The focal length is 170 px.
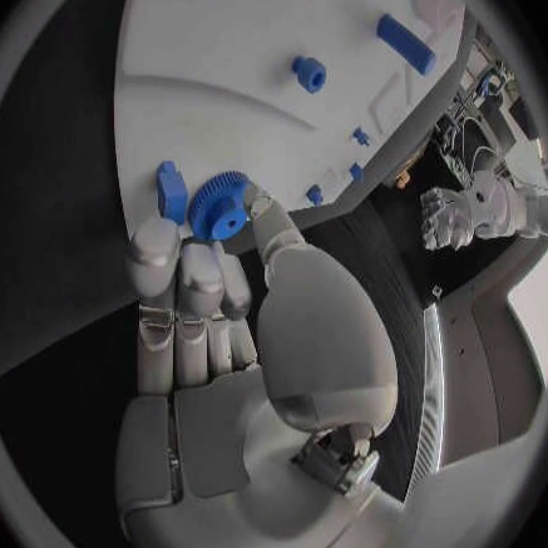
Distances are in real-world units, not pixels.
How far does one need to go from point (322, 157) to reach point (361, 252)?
1327 millimetres

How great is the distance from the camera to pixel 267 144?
0.383 feet

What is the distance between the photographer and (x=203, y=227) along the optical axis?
129mm

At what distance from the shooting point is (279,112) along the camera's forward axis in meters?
0.096

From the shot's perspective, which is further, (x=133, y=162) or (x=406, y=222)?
(x=406, y=222)

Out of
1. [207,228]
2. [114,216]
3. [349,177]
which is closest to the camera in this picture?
[114,216]

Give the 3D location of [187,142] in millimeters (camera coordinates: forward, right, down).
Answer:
(77, -48, -61)

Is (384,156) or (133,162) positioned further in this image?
(384,156)

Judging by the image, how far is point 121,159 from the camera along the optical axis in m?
0.056

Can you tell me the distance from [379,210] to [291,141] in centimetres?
290.8

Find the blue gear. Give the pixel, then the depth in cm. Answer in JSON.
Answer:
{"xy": [220, 207], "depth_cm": 11.8}

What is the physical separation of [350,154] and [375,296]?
1.198m

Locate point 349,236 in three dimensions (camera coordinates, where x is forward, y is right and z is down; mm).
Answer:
(1302, 620, -244)

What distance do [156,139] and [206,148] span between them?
0.032m

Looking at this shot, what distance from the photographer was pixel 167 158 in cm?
7.6

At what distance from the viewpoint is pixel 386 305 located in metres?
1.238

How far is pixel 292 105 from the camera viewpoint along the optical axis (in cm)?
8.9

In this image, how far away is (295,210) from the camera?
0.860 ft
